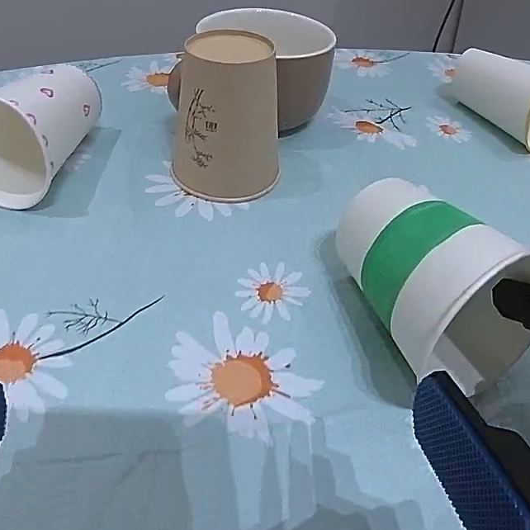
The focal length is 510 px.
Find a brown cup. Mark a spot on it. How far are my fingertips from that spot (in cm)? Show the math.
Where the fingertips would meet: pixel (205, 366), depth ≈ 13.1 cm
Brown cup: pixel (224, 149), depth ≈ 28.2 cm
Forward = object depth − fingertip depth = 28.2 − 13.1 = 15.1 cm
Right of the fingertips ≈ 1.0 cm
Down from the fingertips ≈ -8.2 cm
Total distance = √(forward² + right² + down²) = √(15.1² + 1.0² + (-8.2)²) = 17.2 cm
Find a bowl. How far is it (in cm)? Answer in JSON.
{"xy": [311, 59], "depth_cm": 30.7}
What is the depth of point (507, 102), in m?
0.35
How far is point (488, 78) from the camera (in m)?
0.36
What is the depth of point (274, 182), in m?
0.31
